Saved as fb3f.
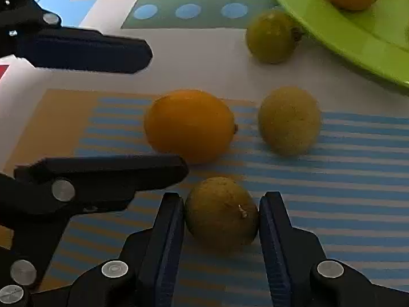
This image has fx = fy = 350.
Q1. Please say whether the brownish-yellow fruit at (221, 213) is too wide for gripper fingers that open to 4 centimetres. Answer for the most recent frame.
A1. No.

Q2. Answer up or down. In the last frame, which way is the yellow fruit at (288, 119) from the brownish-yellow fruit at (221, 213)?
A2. up

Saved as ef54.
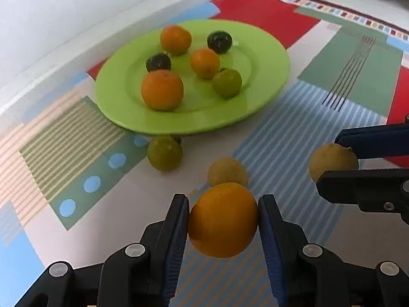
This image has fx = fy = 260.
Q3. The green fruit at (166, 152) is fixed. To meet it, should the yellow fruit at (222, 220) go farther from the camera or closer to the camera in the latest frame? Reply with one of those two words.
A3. farther

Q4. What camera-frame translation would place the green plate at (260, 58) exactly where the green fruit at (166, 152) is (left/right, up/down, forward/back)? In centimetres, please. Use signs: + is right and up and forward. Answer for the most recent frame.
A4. (-8.6, -10.1, -9.3)

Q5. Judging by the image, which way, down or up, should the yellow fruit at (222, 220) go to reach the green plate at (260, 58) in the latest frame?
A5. up

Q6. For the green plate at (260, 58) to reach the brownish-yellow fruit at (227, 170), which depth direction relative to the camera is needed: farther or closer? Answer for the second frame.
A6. closer

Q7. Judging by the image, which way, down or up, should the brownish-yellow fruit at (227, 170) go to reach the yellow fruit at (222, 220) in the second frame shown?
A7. down

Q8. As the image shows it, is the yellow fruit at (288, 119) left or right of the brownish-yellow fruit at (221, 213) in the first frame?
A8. right

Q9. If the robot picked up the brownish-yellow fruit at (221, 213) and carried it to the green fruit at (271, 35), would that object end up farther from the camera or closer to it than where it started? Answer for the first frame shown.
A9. farther

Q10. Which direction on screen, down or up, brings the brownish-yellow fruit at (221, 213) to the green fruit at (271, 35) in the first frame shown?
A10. up

